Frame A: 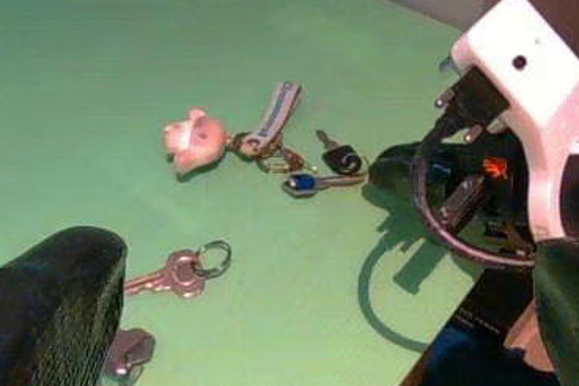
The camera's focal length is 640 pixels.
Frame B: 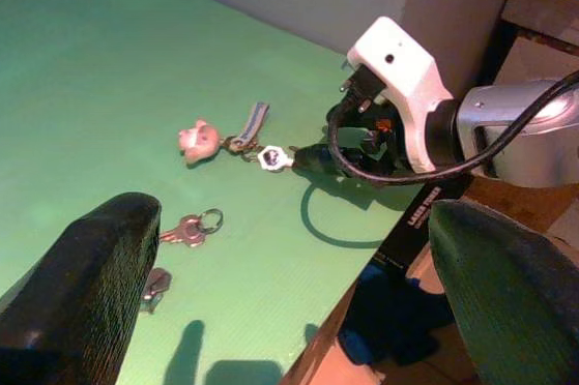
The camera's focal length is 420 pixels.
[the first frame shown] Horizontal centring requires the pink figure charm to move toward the right.
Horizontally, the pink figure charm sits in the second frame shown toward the left.
